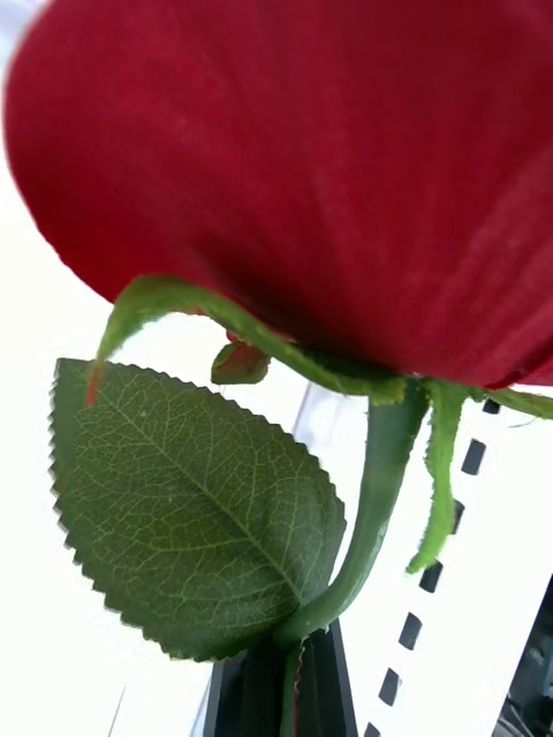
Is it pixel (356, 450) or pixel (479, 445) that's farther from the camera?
pixel (356, 450)
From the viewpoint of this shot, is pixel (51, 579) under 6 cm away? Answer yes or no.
No.
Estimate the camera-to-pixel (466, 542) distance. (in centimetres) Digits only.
17.6
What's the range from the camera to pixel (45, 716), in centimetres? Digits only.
16.4
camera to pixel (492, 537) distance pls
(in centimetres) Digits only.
17.1
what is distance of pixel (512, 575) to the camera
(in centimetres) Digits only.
16.6
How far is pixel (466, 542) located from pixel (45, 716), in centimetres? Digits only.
17.0
